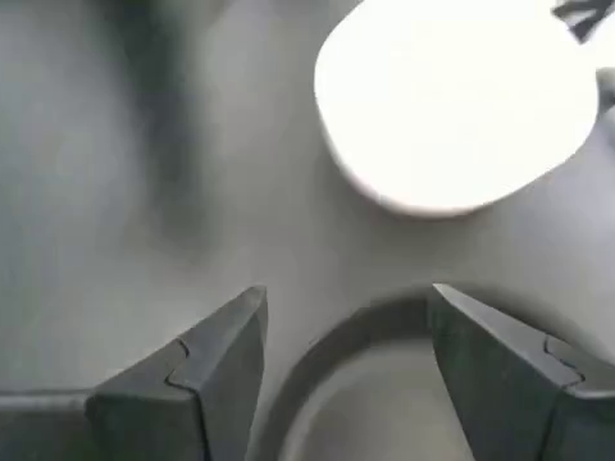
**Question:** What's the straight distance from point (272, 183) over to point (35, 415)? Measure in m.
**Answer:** 0.252m

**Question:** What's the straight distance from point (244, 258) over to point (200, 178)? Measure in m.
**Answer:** 0.065m

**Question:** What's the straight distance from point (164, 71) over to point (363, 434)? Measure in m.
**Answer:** 0.286m

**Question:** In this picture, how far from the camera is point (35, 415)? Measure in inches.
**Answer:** 1.4in

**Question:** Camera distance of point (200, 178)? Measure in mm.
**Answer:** 280mm

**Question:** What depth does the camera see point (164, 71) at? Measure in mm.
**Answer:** 316mm

